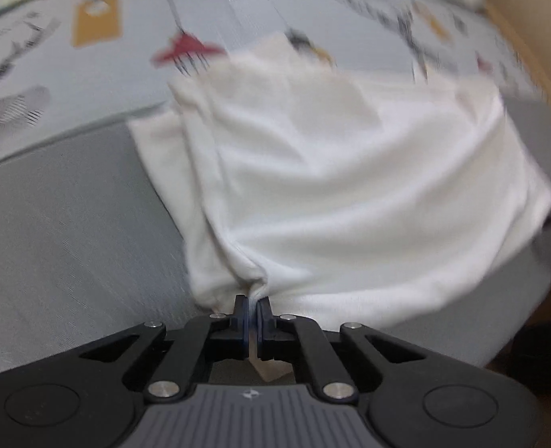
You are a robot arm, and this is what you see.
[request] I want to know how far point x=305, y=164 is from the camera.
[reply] 19.4 cm.
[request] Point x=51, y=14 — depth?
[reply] 24.2 cm.
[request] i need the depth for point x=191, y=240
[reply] 18.8 cm.
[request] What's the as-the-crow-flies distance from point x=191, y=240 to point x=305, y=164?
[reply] 9.0 cm.
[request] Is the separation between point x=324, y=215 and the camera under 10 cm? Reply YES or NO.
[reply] NO.
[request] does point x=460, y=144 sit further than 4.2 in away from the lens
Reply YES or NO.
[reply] YES.
